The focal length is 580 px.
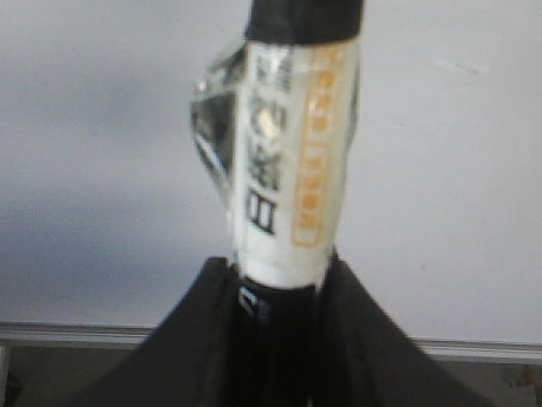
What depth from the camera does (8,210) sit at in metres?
0.221

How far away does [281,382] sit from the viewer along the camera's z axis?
105 mm

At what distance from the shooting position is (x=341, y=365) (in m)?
0.087

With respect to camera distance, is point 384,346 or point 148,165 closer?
point 384,346

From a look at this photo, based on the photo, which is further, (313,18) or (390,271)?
(390,271)

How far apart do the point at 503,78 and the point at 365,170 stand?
5.3cm

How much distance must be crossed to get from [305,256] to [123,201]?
136 mm

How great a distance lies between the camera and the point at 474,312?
0.277m

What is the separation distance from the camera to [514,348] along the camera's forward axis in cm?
30.5

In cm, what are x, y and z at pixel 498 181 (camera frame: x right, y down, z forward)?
(7.9, -0.8, 20.1)

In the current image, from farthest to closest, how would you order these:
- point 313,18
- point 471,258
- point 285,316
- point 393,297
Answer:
point 393,297
point 471,258
point 285,316
point 313,18

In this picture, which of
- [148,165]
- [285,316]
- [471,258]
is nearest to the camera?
[285,316]

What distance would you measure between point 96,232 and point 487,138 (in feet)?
0.494

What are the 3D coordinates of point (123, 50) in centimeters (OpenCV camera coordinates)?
(-4.0, -4.2, 15.6)

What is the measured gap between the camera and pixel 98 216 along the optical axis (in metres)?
0.223

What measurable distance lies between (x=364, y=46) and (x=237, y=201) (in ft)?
0.274

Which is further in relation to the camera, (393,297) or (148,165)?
(393,297)

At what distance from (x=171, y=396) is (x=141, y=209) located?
151 mm

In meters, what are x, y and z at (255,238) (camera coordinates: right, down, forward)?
(-0.002, 0.006, 0.092)

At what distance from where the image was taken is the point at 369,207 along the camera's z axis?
21.4 centimetres

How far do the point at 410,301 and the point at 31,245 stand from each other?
0.168 m

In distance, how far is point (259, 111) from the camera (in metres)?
0.084

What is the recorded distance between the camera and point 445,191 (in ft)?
0.677
